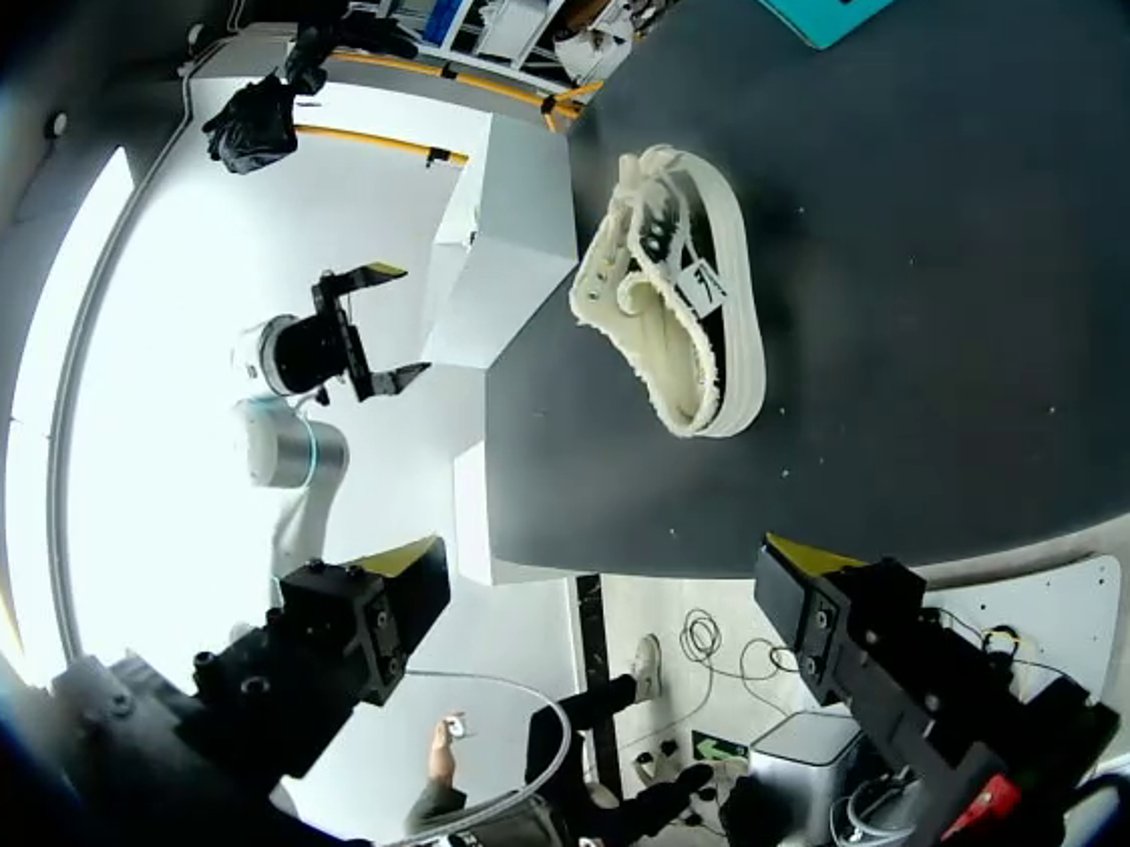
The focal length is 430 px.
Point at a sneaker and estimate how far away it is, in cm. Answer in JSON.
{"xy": [674, 302], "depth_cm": 25.5}
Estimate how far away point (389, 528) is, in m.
1.378
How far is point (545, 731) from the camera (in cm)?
94.4
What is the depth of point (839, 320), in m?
0.233
